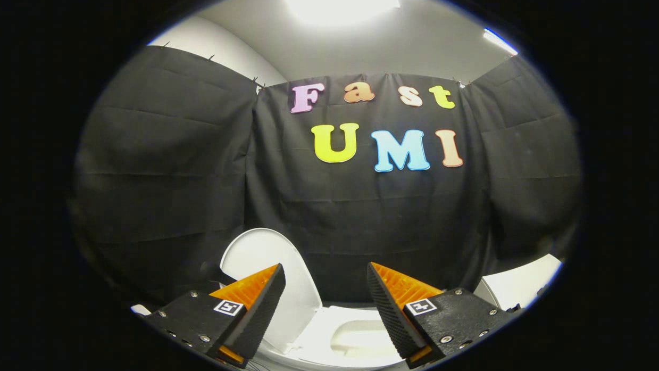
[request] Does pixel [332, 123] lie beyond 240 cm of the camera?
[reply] No
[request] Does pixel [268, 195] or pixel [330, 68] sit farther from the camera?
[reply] pixel [330, 68]
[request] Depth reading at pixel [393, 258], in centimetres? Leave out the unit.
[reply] 99
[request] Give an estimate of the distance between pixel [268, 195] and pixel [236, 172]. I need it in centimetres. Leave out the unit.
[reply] 30
